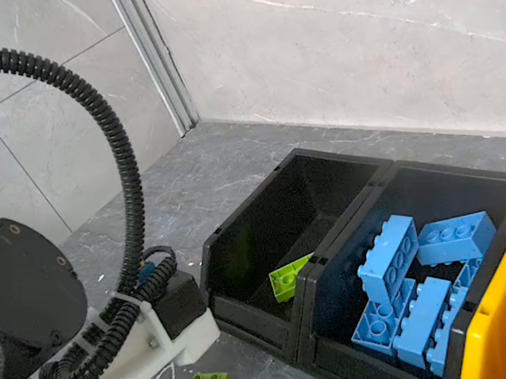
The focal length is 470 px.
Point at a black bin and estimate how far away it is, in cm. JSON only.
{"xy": [296, 211], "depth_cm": 49.2}
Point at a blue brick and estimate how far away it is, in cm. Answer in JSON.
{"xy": [389, 260], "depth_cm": 35.3}
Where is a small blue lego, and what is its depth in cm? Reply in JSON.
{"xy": [375, 329], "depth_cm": 35.2}
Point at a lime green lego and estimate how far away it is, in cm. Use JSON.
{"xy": [278, 275], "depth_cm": 45.0}
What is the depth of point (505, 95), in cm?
53.3
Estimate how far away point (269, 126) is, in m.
0.739
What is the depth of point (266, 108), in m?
0.775
